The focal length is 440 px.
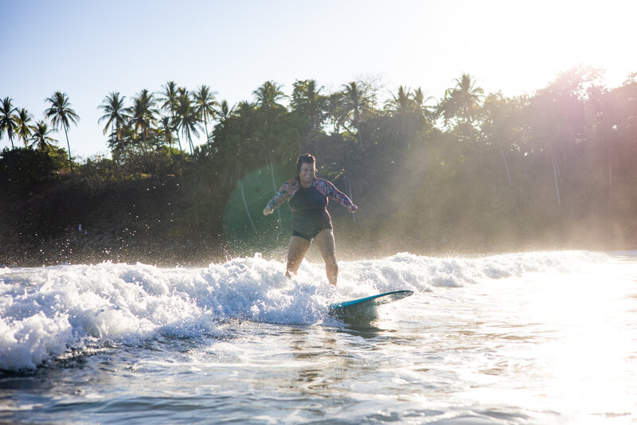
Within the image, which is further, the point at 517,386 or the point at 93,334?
the point at 93,334

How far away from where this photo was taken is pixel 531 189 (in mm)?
37594

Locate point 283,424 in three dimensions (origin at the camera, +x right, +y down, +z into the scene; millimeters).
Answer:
(-180, 1079, 2248)

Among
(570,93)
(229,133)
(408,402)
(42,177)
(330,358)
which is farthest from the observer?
(42,177)

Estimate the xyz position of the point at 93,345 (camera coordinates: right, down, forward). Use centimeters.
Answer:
(-184, 108, 362)

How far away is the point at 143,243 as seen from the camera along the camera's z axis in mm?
45406

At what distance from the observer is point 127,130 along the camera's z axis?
54344 millimetres

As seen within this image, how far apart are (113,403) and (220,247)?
1636 inches

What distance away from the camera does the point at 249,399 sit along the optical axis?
2611 millimetres

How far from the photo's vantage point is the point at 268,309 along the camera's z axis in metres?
5.63

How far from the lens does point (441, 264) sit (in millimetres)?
11383

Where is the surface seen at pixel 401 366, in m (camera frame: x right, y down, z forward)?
(0.64, 1.19, 3.42)

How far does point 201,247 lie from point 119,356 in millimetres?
39646

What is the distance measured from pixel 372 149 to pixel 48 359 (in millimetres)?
38205

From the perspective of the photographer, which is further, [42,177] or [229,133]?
[42,177]

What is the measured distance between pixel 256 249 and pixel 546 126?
26.3 m

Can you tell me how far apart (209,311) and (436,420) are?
3.34 meters

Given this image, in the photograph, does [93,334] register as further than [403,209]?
No

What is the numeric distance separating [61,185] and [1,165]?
316 inches

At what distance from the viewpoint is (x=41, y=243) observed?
5109 centimetres

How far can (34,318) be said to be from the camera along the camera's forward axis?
3324mm

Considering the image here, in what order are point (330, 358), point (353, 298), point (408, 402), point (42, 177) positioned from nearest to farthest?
point (408, 402) → point (330, 358) → point (353, 298) → point (42, 177)

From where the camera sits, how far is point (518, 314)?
5961mm
